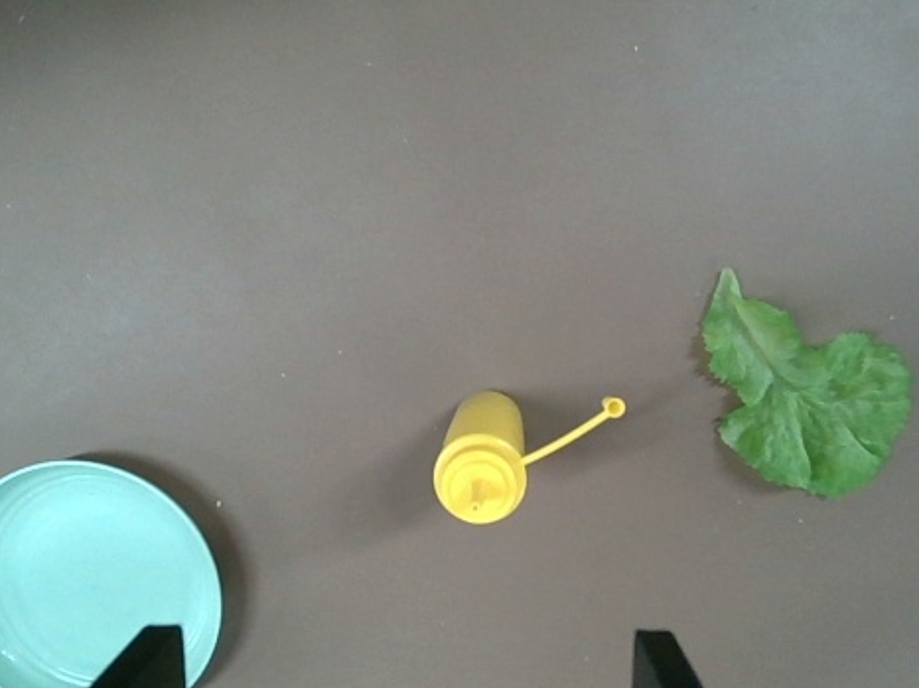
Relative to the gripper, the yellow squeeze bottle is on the right.
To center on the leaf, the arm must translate right.
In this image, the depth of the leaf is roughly 19.9 in.
